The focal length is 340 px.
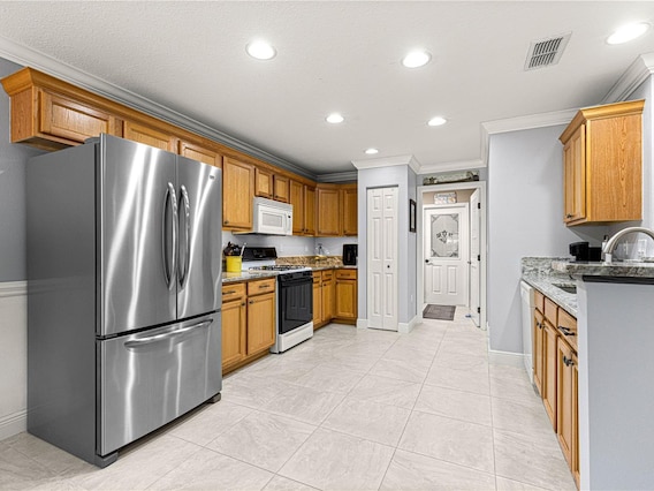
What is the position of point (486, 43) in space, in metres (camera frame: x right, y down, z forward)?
(1.00, -1.27, 2.19)

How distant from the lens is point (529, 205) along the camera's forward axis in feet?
11.6

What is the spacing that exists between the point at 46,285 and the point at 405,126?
3.42 m

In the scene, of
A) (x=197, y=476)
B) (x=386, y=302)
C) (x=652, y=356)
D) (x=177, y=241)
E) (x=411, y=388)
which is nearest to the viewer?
(x=652, y=356)

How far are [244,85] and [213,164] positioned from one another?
1.05 metres

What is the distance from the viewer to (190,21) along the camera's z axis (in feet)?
6.30

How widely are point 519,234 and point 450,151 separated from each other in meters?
1.64

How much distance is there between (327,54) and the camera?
229 centimetres

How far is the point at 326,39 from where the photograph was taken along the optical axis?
2121 mm

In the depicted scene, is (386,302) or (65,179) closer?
(65,179)

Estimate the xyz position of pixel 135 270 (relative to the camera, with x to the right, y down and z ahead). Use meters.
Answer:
(-1.15, 0.15, 1.99)

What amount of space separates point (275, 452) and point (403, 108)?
2.96 metres

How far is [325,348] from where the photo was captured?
13.6 feet

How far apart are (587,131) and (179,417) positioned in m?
3.67

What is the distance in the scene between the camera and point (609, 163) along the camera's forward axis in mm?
2636

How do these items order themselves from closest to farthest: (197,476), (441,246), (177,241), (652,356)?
(652,356), (197,476), (177,241), (441,246)

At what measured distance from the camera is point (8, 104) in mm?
2147

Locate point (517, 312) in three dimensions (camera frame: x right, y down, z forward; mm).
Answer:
(1940, 689, 3581)

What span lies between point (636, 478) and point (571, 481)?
70 cm

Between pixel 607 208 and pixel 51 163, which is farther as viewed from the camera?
pixel 607 208

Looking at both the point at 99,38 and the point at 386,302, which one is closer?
the point at 99,38

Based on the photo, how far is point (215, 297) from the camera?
8.66 feet

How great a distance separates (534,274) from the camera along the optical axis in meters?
3.48
